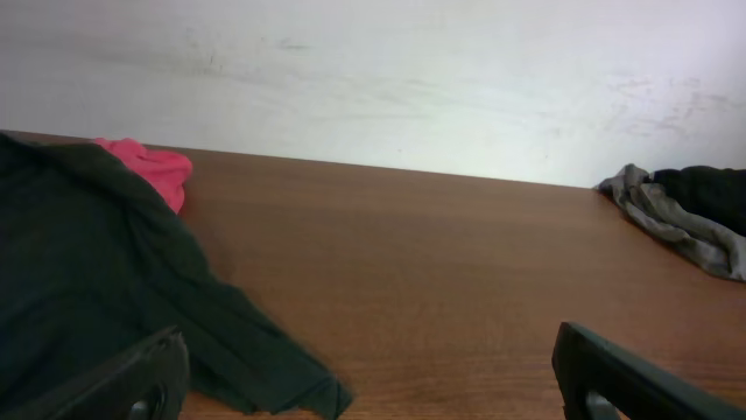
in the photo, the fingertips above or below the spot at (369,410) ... above
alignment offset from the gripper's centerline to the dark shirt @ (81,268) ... 9.2 inches left, 4.0 inches down
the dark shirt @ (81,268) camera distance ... 11.8 inches
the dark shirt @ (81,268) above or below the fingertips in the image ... above
